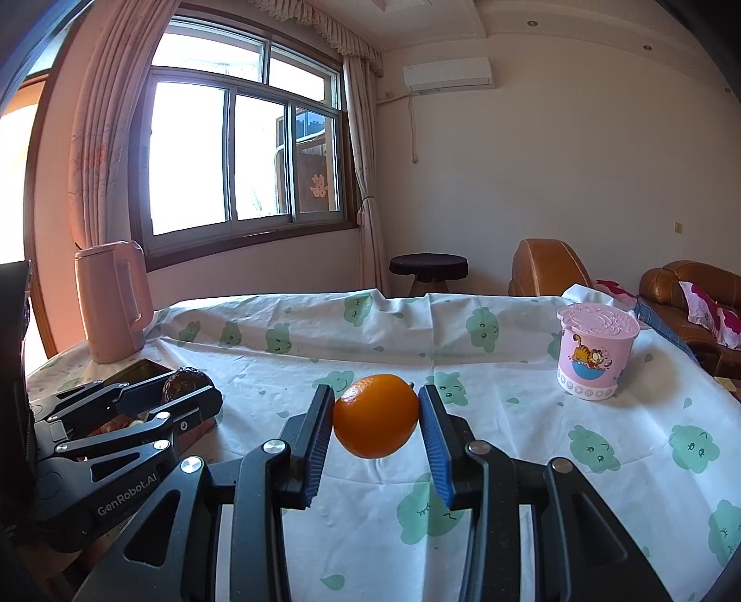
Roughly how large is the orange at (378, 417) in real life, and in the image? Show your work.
Physical span: about 3.3 cm
Opposite edges: (347, 389), (405, 442)
Apparent span = sqrt((405 - 347)^2 + (442 - 389)^2) = 79 px
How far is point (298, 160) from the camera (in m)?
1.764
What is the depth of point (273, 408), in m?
0.275
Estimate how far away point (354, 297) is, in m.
0.426
